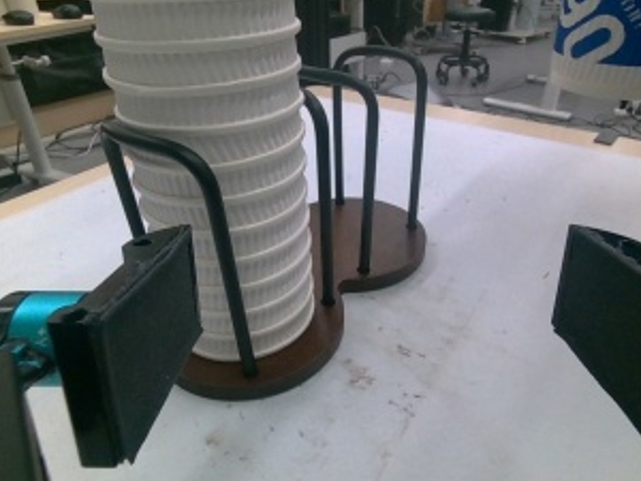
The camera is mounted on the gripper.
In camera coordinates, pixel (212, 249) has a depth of 0.20 m.
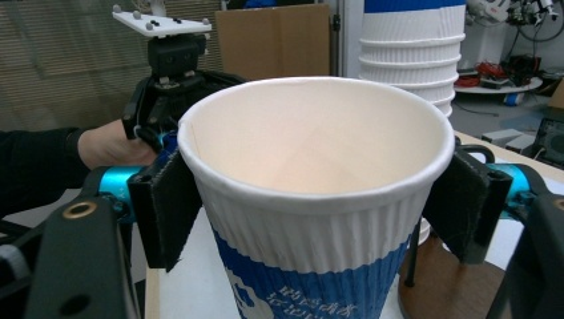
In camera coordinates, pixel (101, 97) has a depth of 2.26 m.
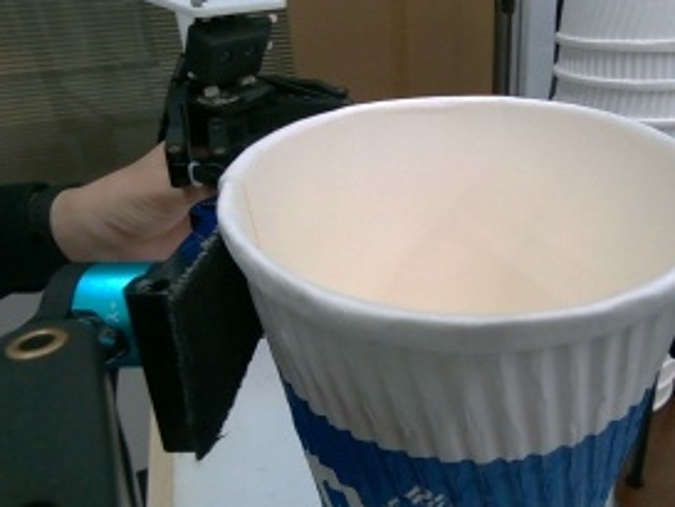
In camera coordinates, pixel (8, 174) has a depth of 2.40 m.
